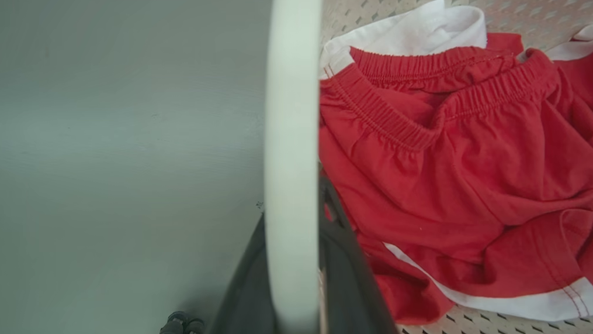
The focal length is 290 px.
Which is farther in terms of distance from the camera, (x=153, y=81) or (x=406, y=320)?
(x=153, y=81)

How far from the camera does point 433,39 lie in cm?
17.1

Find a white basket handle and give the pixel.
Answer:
(292, 99)

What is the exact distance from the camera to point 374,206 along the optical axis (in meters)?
0.163

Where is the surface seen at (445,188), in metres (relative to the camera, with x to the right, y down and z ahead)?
(0.082, 0.012, 0.152)

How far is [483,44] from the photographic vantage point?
0.570 ft

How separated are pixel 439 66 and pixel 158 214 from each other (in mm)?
312

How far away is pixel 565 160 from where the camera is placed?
15.8 centimetres

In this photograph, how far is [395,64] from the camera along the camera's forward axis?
16.1 cm

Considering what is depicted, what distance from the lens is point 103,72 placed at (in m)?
0.315

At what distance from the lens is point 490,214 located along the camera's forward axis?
15.4 cm

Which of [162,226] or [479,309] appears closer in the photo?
[479,309]

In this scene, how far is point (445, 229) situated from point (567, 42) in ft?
0.531

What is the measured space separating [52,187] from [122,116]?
111 mm

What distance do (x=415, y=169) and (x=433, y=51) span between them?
77 millimetres

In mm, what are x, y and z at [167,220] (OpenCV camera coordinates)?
(-149, 62, 326)

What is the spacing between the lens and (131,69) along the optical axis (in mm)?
319
